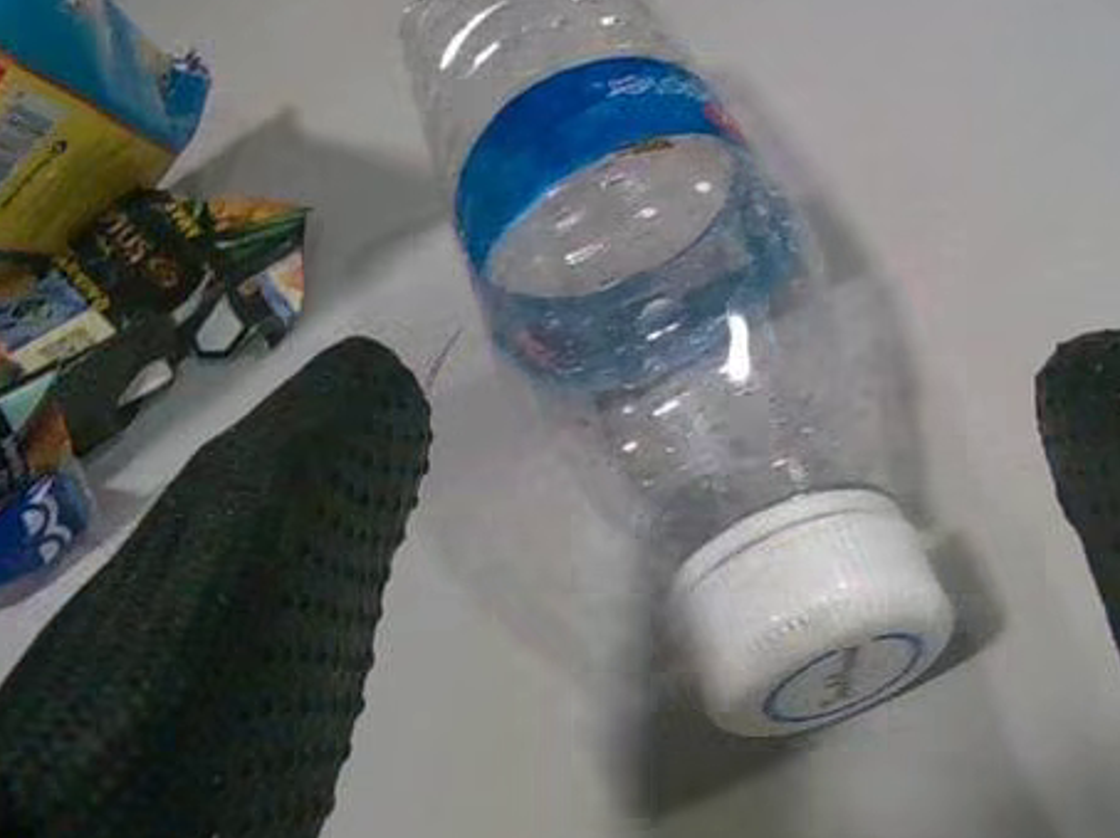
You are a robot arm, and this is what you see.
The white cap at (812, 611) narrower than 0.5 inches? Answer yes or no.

no

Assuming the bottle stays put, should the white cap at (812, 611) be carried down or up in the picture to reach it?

up

